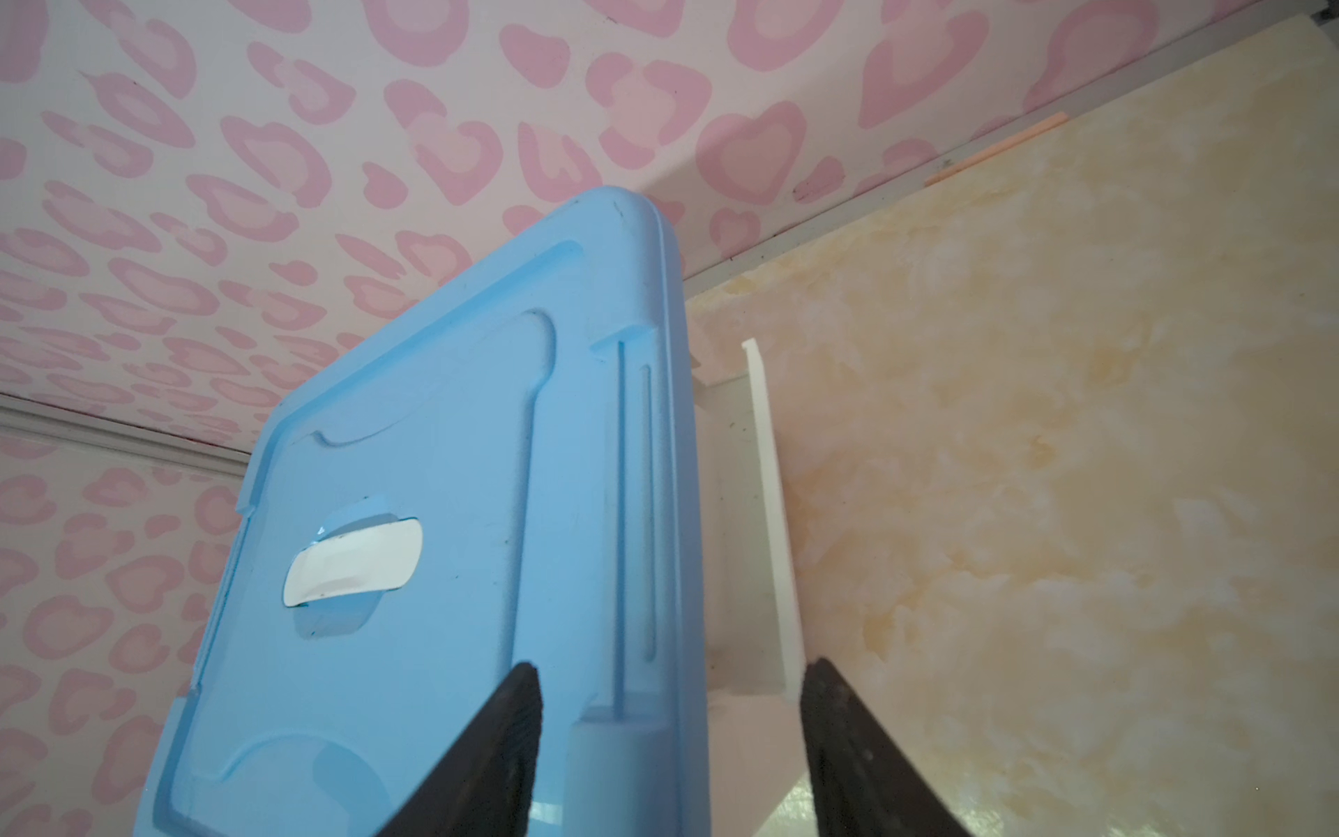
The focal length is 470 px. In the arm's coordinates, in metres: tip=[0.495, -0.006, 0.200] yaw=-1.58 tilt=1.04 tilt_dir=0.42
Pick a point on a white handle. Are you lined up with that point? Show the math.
White handle: pixel (369, 559)
Going straight down, the gripper lands at: (873, 664)
Gap right in the picture: about -0.146 m
Gap up in the picture: about 0.039 m
Picture right, in the arm's axes = (cos(yaw), sin(yaw)) = (cos(-1.58), sin(-1.58)) = (-0.009, -1.000)
Picture up, in the arm's axes = (-sin(yaw), cos(yaw)) = (1.000, -0.009)
Move = gap right * picture right + gap up * picture up = -0.146 * (-0.009, -1.000) + 0.039 * (1.000, -0.009) = (0.040, 0.146) m
Target = tip + move = (0.495, -0.006) + (0.040, 0.146) = (0.535, 0.140) m
Length of the move = sqrt(0.040^2 + 0.146^2) = 0.151 m
Lined up (within 0.02 m)? 0.151 >= 0.02, so no
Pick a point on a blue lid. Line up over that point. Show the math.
Blue lid: pixel (499, 423)
Going straight down, the gripper lands at: (873, 664)
Gap right in the picture: about -0.075 m
Gap up in the picture: about 0.077 m
Picture right, in the arm's axes = (cos(yaw), sin(yaw)) = (cos(-1.58), sin(-1.58)) = (-0.009, -1.000)
Picture up, in the arm's axes = (-sin(yaw), cos(yaw)) = (1.000, -0.009)
Move = gap right * picture right + gap up * picture up = -0.075 * (-0.009, -1.000) + 0.077 * (1.000, -0.009) = (0.078, 0.074) m
Target = tip + move = (0.495, -0.006) + (0.078, 0.074) = (0.573, 0.068) m
Length of the move = sqrt(0.078^2 + 0.074^2) = 0.108 m
Lined up before moving (within 0.02 m)? 0.108 >= 0.02, so no
